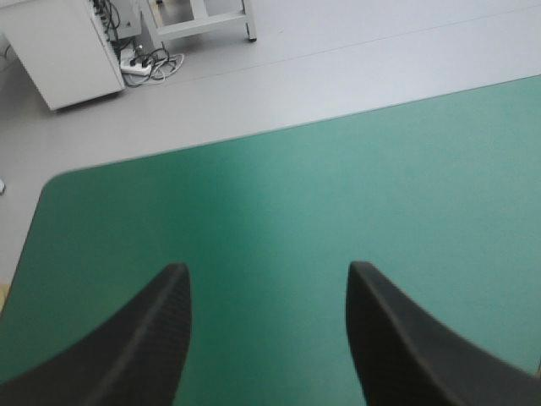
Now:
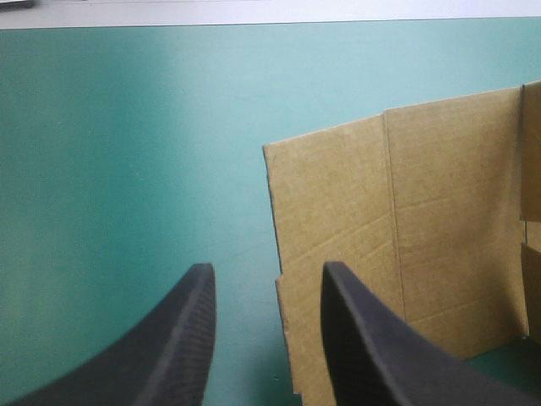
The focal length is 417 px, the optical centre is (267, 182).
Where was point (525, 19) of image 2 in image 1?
out of view
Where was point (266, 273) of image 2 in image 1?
hidden
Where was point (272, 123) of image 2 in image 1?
[359, 217]
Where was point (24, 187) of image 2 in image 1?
hidden
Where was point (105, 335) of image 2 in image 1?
out of view
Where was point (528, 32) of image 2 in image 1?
out of view
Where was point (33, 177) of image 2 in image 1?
hidden
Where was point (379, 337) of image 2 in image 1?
on the gripper
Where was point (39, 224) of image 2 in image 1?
hidden
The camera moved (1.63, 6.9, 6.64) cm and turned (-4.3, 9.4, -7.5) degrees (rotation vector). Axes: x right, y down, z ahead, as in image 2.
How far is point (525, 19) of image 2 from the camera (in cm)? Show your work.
Same point in image 1: out of view, so can't triangulate
Depth ≈ 56.2 cm
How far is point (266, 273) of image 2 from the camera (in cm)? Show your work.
Same point in image 1: hidden, so can't triangulate
Depth ≈ 30.3 cm
